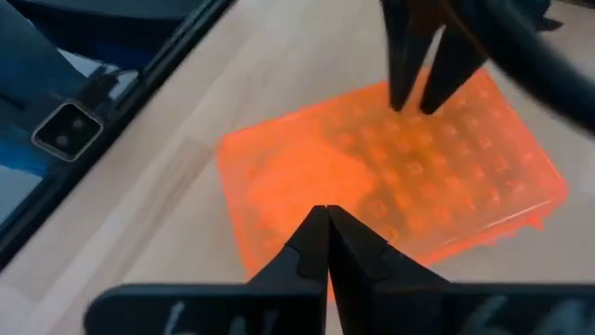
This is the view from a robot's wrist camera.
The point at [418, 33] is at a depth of 16.9 cm.
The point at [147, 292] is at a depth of 3.5 cm.
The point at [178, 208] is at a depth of 25.7 cm.
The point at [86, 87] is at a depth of 26.0 cm.
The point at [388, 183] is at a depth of 21.1 cm.
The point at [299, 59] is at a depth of 30.8 cm.
